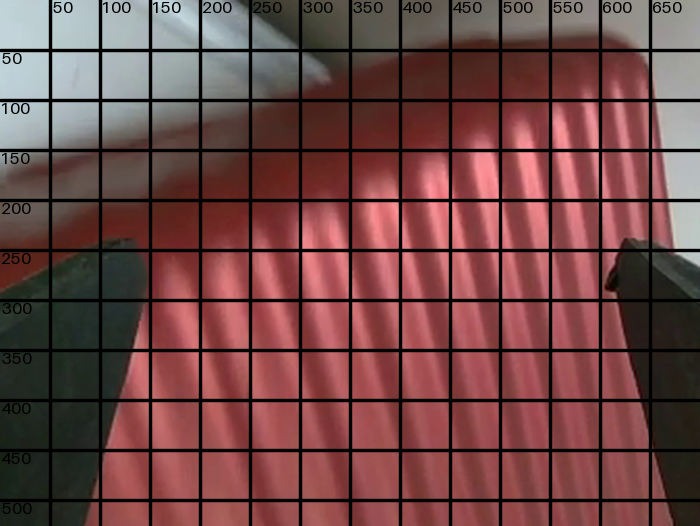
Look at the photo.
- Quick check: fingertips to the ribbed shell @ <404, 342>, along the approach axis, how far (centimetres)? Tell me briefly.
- Something like 6.7 cm.
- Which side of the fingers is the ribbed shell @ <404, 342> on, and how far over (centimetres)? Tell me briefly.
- Should be 0.4 cm right.
